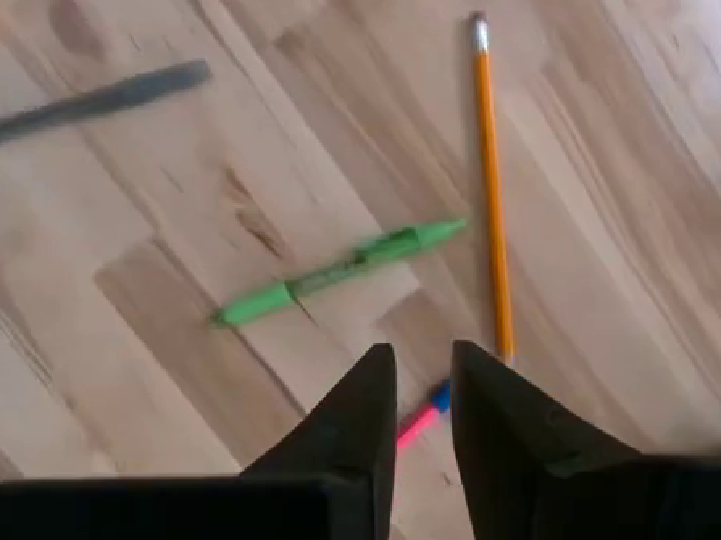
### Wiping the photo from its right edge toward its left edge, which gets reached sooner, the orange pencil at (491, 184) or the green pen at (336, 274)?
The orange pencil.

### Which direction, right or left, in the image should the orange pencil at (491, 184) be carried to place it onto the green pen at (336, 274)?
Left.

